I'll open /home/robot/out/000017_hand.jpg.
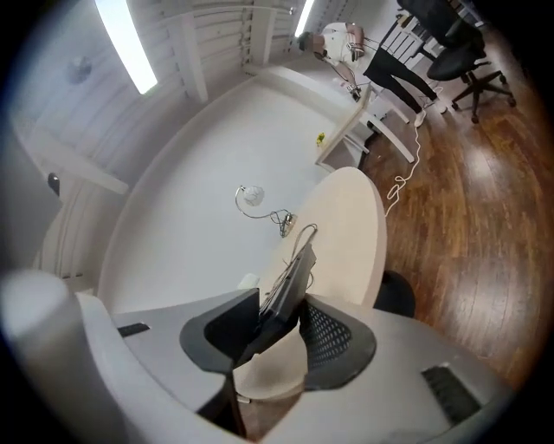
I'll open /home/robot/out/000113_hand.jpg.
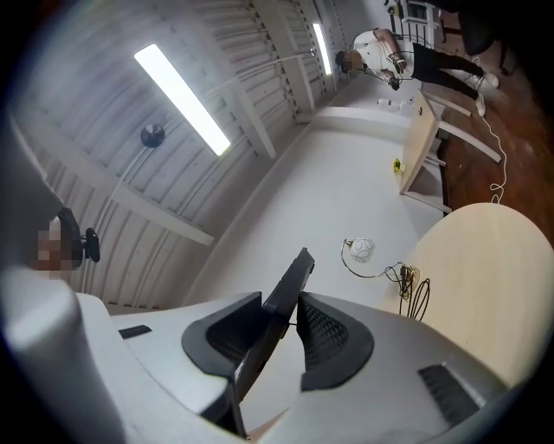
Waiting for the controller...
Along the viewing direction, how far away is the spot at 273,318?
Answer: about 2.9 in
